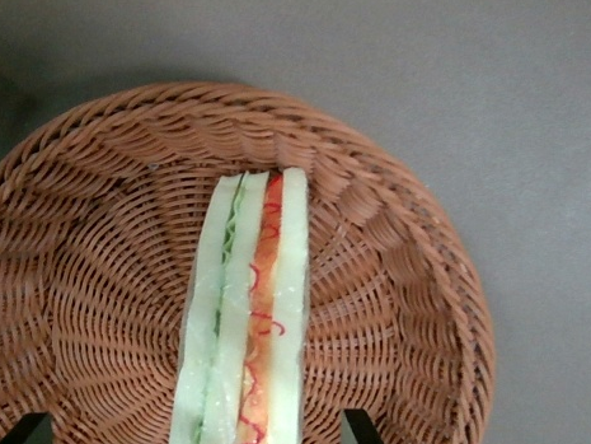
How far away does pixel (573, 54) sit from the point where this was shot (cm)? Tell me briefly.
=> Pixel (573, 54) lies at roughly 25.7 cm from the camera.
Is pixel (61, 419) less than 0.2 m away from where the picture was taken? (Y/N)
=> N
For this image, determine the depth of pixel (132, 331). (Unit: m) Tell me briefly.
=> The z-distance from the camera to pixel (132, 331) is 0.290 m.
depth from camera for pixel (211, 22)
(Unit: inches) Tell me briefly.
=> Pixel (211, 22) has a depth from the camera of 10.5 in.
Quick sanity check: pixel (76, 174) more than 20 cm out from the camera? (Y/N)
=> Y
